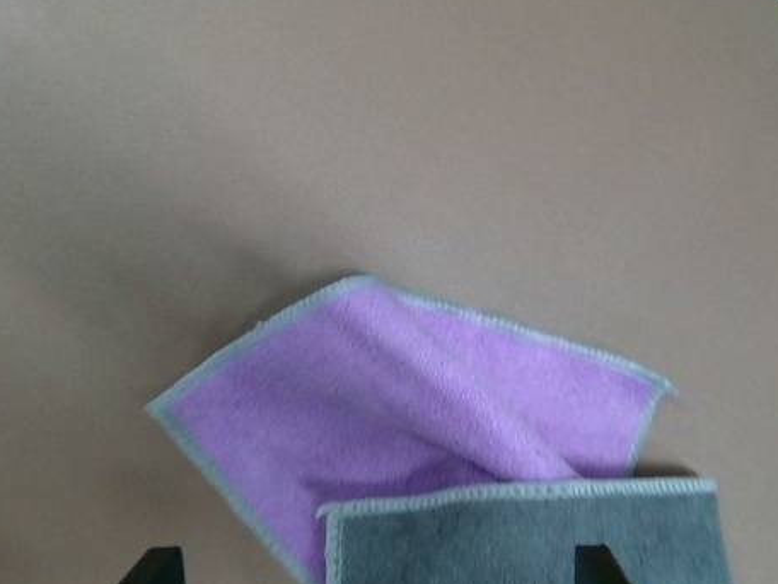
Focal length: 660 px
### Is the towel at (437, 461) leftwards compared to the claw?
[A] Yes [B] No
[B]

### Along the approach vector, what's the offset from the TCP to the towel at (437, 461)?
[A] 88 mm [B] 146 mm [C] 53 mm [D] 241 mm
[A]

